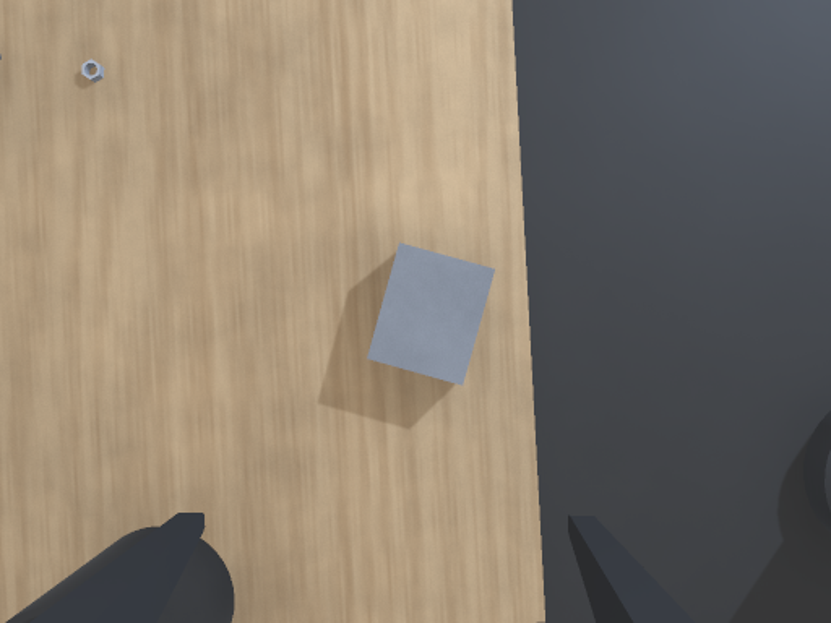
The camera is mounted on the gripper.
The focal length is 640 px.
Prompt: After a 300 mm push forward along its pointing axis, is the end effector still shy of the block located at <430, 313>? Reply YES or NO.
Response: NO

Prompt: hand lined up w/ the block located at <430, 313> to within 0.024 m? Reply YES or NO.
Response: YES

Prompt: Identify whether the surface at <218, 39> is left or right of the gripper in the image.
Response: left

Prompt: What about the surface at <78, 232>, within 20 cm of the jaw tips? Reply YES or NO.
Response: NO

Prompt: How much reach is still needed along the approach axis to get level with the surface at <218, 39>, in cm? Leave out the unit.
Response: 24.3

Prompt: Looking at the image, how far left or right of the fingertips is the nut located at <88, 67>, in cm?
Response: 17.8 left

